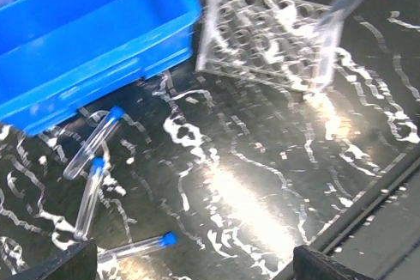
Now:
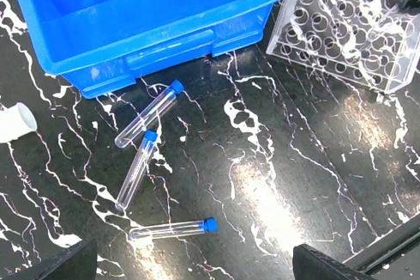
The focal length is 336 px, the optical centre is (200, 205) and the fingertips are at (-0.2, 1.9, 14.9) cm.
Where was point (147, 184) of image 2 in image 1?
[102, 209]
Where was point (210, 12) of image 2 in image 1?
[132, 42]
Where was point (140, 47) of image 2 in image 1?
[71, 84]
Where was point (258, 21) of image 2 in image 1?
[183, 40]
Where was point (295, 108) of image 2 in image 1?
[231, 116]
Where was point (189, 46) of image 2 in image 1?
[120, 75]
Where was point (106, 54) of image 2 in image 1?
[40, 94]
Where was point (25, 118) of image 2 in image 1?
out of view
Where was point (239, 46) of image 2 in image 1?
[169, 66]
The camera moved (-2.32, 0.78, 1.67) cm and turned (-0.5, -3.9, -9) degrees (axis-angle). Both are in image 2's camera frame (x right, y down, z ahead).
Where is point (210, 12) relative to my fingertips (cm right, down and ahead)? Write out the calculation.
Same point in image 1: (132, 42)
Lens distortion: small
With the camera's turn undone = (132, 42) rotated by (0.5, 3.9, 9) degrees = (181, 33)
Shift in x = 181 - 210 = -29 px
Pixels from centre = 181 - 200 = -19 px
Depth = (focal length * move right - pixels from centre * move ahead) / shift = (336 * (-2.32) - (-19) * 1.67) / (-29) = (-779.52 - (-31.73)) / (-29) = -747.79 / (-29) = 25.8 cm
Right of the camera ~ 0.7 cm
Down from the camera ~ -15.0 cm
Offset = (right, down, depth) - fingertips = (0.7, -15.0, 25.8) - (-0.2, 1.9, 14.9) = (0.9, -16.9, 10.9) cm
Between the fingers? no
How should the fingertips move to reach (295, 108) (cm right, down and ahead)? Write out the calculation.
Same point in image 1: (231, 116)
Lens distortion: small
With the camera's turn undone = (231, 116) rotated by (0.5, 3.9, 9) degrees = (268, 120)
Shift in x = 268 - 295 = -27 px
Pixels from centre = 268 - 200 = 68 px
Depth = (focal length * move right - pixels from centre * move ahead) / shift = (336 * (-2.32) - 68 * 1.67) / (-27) = (-779.52 - 113.56) / (-27) = -893.08 / (-27) = 33.1 cm
Right of the camera = (x - centre x) * depth / focal length = (295 - 200) * 33.1 / 336 = 9.4 cm
Down from the camera = (y - centre y) * depth / focal length = (108 - 205) * 33.1 / 336 = -9.6 cm
Offset = (right, down, depth) - fingertips = (9.4, -9.6, 33.1) - (-0.2, 1.9, 14.9) = (9.6, -11.5, 18.2) cm
Between the fingers? no
